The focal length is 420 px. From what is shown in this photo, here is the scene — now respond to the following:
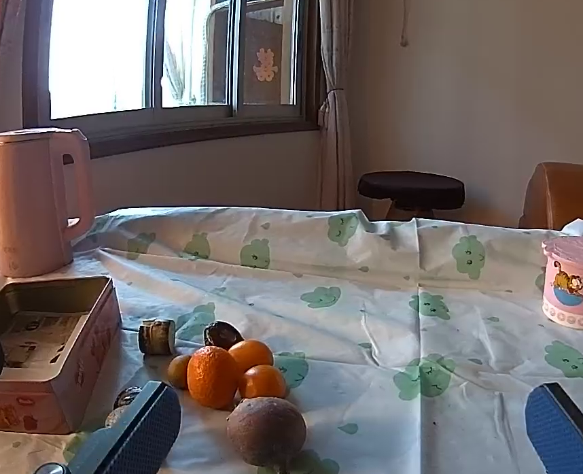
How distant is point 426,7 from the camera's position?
2289 millimetres

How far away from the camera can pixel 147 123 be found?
1.61 metres

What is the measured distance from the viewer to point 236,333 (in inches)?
14.58

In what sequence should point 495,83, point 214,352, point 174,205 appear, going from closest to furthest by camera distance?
1. point 214,352
2. point 174,205
3. point 495,83

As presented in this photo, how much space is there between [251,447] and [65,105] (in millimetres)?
1489

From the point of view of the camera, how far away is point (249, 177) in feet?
6.91

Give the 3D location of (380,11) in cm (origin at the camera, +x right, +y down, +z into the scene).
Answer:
(53.8, -151.3, 245.5)

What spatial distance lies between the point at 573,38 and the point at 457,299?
2.34 metres

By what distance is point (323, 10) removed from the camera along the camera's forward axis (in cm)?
223.3

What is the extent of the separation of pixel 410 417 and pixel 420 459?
1.79 inches

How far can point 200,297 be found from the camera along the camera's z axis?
0.47 m

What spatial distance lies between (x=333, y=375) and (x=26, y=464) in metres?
0.26

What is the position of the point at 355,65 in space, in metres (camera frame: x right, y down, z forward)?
(0.391, -1.142, 2.588)

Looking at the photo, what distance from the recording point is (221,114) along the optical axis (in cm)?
199.7

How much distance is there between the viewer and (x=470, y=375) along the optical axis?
0.31 meters

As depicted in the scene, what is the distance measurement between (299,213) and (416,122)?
2179 mm

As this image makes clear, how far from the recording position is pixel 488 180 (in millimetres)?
2351

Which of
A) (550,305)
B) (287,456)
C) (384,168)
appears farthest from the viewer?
(384,168)

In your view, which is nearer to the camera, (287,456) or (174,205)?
(287,456)

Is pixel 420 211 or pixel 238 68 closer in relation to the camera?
pixel 238 68

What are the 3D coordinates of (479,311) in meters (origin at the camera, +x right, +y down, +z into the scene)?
(0.210, 0.082, 0.430)

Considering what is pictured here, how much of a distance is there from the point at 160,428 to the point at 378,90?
2.77m

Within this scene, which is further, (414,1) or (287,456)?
(414,1)
